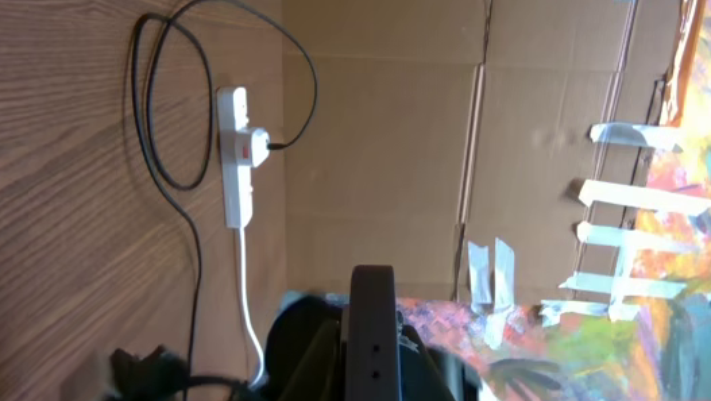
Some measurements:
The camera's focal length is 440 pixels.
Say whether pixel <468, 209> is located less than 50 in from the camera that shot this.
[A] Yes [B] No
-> [A]
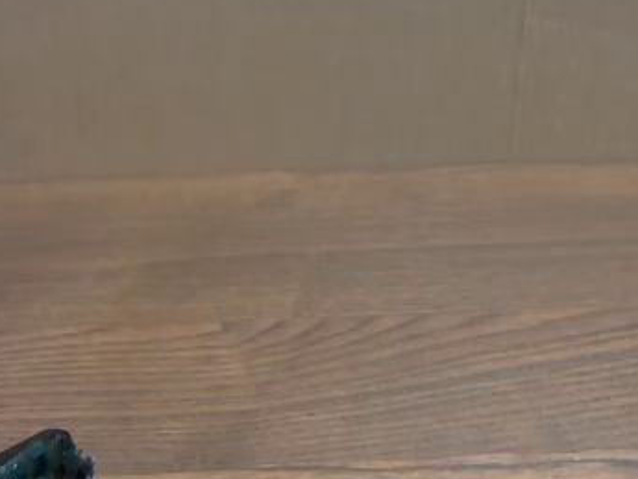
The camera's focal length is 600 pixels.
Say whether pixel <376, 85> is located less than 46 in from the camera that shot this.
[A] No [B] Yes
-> [B]
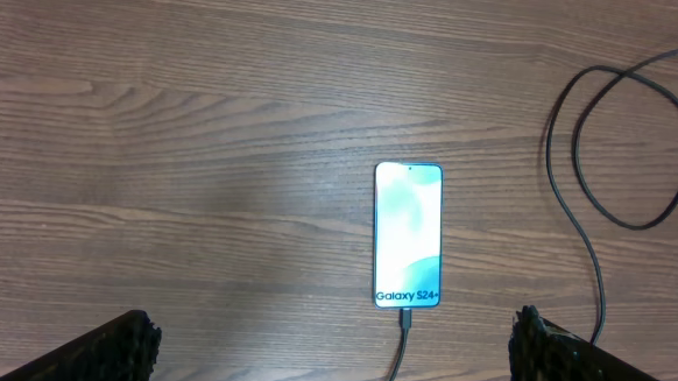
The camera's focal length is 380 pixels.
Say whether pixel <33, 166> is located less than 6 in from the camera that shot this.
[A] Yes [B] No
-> [B]
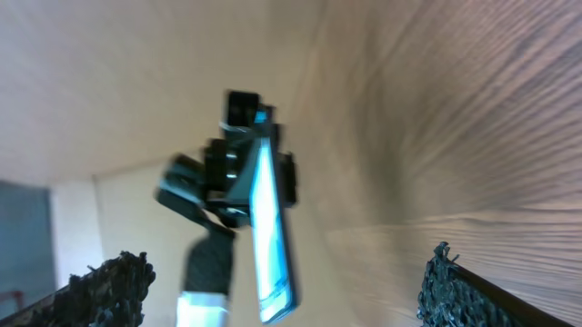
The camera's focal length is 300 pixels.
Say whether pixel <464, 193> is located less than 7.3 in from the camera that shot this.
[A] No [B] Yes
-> [A]
